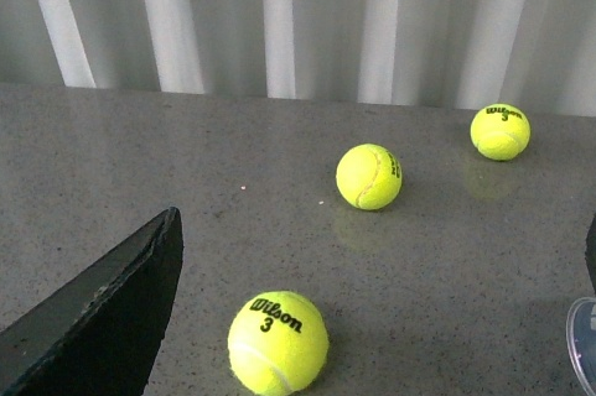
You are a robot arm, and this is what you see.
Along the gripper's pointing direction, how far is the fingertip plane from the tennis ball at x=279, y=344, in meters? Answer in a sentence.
Measured along the approach axis, the fingertips are short of the tennis ball at x=279, y=344 by 0.125 meters.
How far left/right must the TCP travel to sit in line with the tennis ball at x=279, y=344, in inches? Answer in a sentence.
In the left-right direction, the tennis ball at x=279, y=344 is displaced from the claw by 1.7 inches to the left.
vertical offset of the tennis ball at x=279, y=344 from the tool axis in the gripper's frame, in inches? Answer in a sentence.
The gripper's vertical error to the tennis ball at x=279, y=344, expressed in its own frame, is 8.2 inches down.
